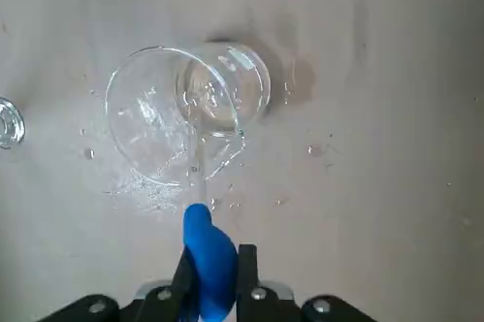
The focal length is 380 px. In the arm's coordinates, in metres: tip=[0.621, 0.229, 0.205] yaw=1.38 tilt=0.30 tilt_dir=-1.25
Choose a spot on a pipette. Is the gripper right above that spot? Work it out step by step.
Pipette: at (210, 269)
Going straight down, the gripper lands at: (290, 135)
Error right in the image ≈ 0.004 m
Error up in the image ≈ 0.013 m (as if seen from straight overhead; perspective puts the point's pixel below the landing spot)
Image right, in the arm's axes = (cos(yaw), sin(yaw)) = (cos(1.38), sin(1.38)) = (0.190, 0.982)
Image up, in the arm's axes = (-sin(yaw), cos(yaw)) = (-0.982, 0.190)
Move = error right × image right + error up × image up = 0.004 × (0.190, 0.982) + 0.013 × (-0.982, 0.190) = (-0.012, 0.006) m
Goal = tip + move = (0.621, 0.229) + (-0.012, 0.006) = (0.609, 0.235) m
Distance to move = √((-0.012)² + 0.006²) = 0.013 m
Lined up (within 0.02 m)? 0.013 < 0.02, so yes
